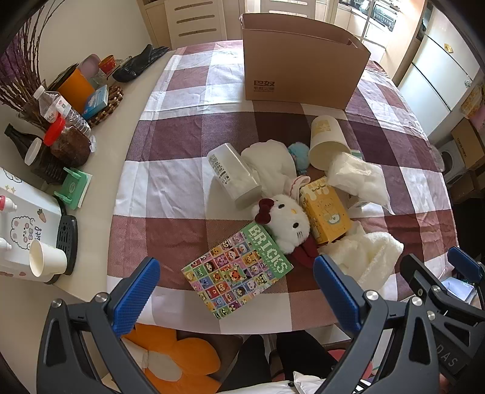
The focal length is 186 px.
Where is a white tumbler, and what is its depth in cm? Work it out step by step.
Pixel: (233, 175)
Endpoints: (222, 184), (247, 166)
Size in pixels = √((247 - 222)² + (184 - 166)²) = 31 px
True size ≈ 3.8 cm
Distance from the camera = focal length × true size / size in pixels = 186 × 3.8 / 31 = 22.8 cm
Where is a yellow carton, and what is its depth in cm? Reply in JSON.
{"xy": [326, 215], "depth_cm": 21.0}
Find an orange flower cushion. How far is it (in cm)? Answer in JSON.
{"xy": [178, 360], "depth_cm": 39.6}
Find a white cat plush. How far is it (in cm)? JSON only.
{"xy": [284, 221], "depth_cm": 20.6}
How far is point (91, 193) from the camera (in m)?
0.299
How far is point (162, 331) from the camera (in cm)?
44.8
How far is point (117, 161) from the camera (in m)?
0.323
